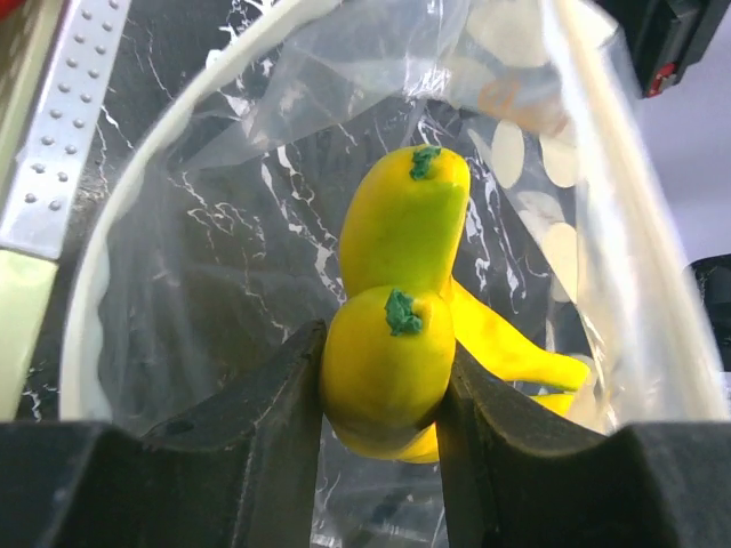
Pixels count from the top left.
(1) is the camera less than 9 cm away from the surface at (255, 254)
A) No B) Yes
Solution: A) No
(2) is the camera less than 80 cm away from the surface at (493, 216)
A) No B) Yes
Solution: B) Yes
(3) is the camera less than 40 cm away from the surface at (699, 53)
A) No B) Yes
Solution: B) Yes
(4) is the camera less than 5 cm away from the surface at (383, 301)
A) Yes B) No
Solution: B) No
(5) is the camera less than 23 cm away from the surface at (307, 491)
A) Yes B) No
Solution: A) Yes
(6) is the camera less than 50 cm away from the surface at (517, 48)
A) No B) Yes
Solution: B) Yes
